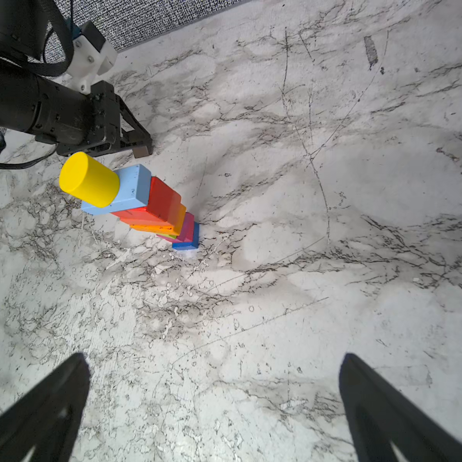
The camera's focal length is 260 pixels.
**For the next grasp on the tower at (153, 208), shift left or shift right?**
From what I can see, left.

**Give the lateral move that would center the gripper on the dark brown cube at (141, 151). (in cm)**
Roughly 10.9 centimeters left for the dark brown cube at (141, 151).

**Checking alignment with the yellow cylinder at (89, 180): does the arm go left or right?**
Left!

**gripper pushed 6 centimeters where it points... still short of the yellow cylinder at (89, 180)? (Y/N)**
Y.

